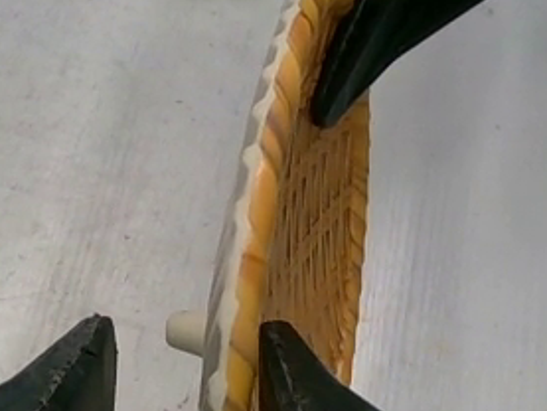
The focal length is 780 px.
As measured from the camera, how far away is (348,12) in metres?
0.192

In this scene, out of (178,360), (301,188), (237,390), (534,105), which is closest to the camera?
(237,390)

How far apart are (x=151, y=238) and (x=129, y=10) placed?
117 millimetres

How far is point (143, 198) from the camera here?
340 mm

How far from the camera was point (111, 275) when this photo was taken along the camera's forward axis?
0.325 metres

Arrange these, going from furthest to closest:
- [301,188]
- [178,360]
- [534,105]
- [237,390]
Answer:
[534,105], [178,360], [301,188], [237,390]

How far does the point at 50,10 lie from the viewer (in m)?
0.367

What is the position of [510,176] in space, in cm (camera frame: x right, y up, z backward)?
(11.2, 1.3, -37.9)

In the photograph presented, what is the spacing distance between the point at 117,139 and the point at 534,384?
0.698 ft

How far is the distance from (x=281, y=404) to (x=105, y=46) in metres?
0.293

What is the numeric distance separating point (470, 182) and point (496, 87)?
5.5 cm

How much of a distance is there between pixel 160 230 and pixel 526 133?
7.31 inches

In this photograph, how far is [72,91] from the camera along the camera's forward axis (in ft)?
1.159

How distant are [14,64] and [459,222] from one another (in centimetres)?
21.7

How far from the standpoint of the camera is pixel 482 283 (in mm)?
355

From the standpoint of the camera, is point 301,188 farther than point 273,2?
No

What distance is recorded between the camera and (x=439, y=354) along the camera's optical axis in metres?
0.338

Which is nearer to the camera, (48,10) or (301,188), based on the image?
(301,188)

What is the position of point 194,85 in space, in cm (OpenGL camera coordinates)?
(-3.8, 5.6, -36.6)

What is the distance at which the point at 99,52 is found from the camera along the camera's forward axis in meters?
0.364

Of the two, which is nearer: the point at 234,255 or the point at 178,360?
the point at 234,255

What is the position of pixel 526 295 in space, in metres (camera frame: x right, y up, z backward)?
(0.113, -0.041, -0.357)

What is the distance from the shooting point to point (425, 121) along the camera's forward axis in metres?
0.382
